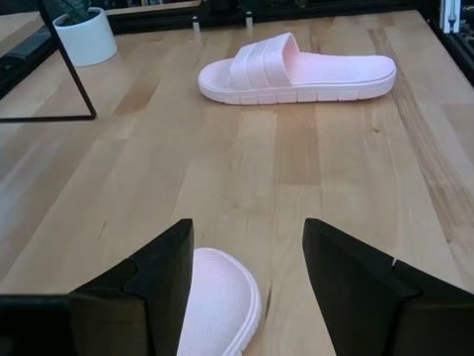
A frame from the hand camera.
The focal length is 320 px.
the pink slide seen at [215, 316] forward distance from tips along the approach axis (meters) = 0.070
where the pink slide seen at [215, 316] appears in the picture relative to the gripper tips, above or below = below
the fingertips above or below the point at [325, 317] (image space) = above
